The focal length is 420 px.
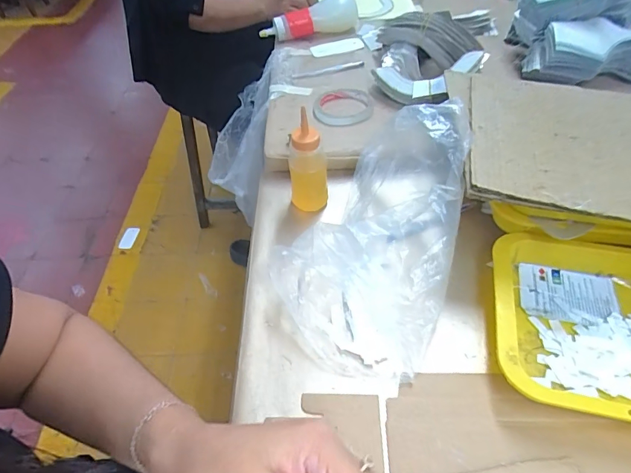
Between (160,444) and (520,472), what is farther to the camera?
(520,472)

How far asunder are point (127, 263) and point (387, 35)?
1.149 meters

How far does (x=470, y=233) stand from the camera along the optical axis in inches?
21.31

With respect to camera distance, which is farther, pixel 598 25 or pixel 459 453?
pixel 598 25

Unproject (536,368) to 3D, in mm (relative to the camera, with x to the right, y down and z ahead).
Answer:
(217, 130, 410)

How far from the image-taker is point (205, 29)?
982 mm

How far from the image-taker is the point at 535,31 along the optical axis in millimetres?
675

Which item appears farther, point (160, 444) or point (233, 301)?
point (233, 301)

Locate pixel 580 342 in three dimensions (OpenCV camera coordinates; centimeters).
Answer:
(26.6, 10.7, 41.9)

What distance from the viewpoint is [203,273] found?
142.0 cm

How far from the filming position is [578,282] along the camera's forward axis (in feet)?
1.560

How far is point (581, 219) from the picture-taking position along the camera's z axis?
0.446 m

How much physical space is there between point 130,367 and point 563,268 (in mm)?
460

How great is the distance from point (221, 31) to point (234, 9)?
0.058 metres

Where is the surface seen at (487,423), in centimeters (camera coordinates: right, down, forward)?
(15.7, 17.1, 38.1)

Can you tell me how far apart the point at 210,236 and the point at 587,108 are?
4.003 ft

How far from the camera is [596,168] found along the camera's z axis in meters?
0.436

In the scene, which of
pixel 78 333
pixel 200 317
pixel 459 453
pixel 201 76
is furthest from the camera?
pixel 200 317

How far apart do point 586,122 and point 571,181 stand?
13.8 cm

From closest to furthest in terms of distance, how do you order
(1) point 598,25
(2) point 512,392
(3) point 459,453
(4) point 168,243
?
(3) point 459,453 → (2) point 512,392 → (1) point 598,25 → (4) point 168,243

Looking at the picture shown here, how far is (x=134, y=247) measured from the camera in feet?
4.861

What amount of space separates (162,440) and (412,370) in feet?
0.852

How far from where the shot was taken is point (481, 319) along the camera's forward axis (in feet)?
1.493
